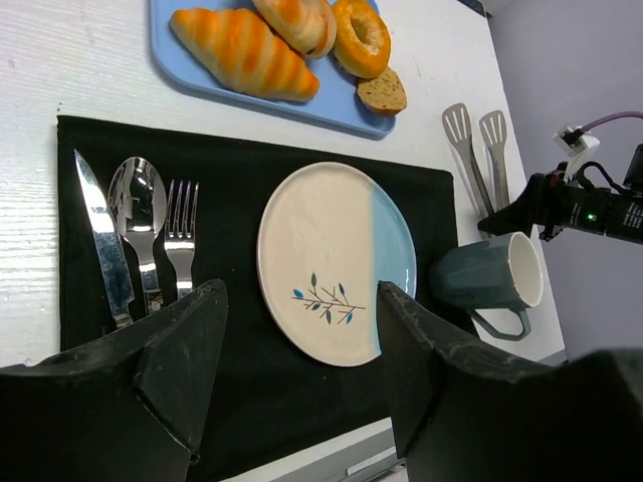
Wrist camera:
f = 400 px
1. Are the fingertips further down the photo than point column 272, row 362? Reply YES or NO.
NO
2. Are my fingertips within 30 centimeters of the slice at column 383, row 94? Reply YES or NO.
NO
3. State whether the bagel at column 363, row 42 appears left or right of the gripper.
Right
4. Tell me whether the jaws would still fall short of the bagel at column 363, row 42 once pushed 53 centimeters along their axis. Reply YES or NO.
NO
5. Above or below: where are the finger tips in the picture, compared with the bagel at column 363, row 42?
Below
